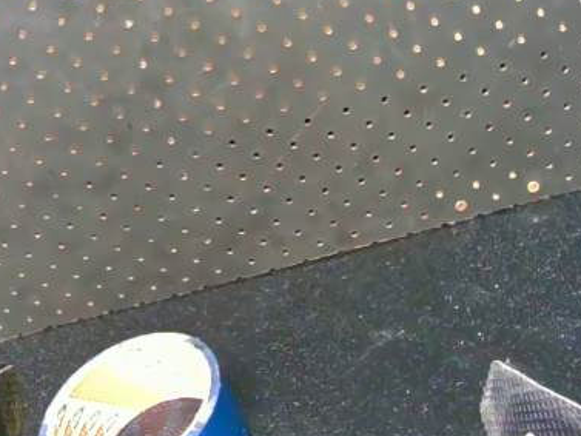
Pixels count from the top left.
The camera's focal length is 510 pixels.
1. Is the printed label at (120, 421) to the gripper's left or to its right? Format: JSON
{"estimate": "left"}
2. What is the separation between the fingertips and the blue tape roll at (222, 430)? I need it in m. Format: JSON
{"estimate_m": 0.148}
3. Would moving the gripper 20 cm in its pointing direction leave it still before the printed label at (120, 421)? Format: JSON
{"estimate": false}
